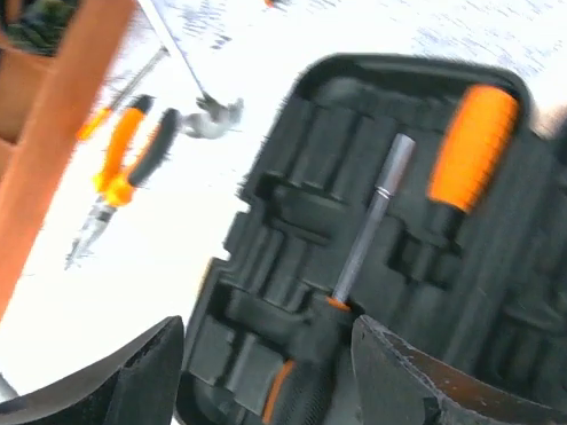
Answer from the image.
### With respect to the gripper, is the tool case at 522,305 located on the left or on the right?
right

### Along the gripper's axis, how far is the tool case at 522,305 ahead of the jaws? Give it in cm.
4.1 centimetres

